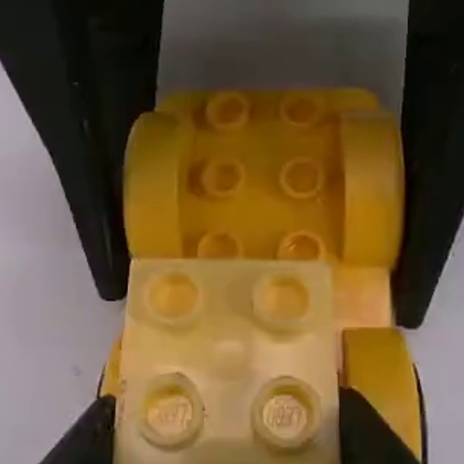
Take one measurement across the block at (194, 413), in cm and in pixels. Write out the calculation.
Physical size ≈ 3.1 cm
Edge pixels: (117, 413), (336, 413)
Apparent size = 336 − 117 = 219 px
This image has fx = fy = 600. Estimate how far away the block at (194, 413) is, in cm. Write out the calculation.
Distance = focal length × physical size ÷ apparent size = 600 × 3.1 ÷ 219 = 8.5 cm
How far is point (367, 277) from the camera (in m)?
0.114
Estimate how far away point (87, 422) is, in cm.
8.0
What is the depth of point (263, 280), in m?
0.091
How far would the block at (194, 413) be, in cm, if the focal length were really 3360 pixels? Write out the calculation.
Distance = focal length × physical size ÷ apparent size = 3360 × 3.1 ÷ 219 = 47.6 cm
